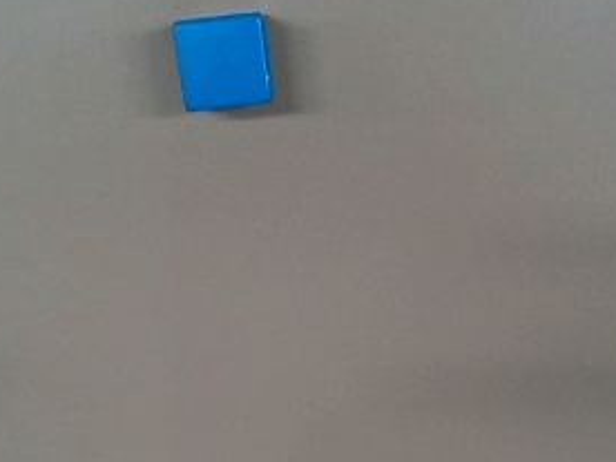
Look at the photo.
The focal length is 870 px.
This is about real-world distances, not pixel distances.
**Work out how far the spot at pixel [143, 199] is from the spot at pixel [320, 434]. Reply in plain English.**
Straight-line distance, the spot at pixel [143, 199] to the spot at pixel [320, 434]: 202 mm.

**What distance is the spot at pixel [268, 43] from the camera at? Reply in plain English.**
The depth of the spot at pixel [268, 43] is 508 mm.

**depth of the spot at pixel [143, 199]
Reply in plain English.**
The spot at pixel [143, 199] appears at a camera distance of 562 mm.

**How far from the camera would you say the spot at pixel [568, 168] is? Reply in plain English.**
In this image, the depth of the spot at pixel [568, 168] is roughly 558 mm.

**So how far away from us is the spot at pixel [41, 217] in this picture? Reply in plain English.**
As far as I can tell, the spot at pixel [41, 217] is 564 mm from the camera.

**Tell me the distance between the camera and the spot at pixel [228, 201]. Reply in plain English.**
The depth at the spot at pixel [228, 201] is 562 mm.

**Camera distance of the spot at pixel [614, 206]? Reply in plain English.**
The estimated depth of the spot at pixel [614, 206] from the camera is 564 mm.

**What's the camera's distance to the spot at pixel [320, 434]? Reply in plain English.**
The image puts the spot at pixel [320, 434] at a depth of 600 mm.

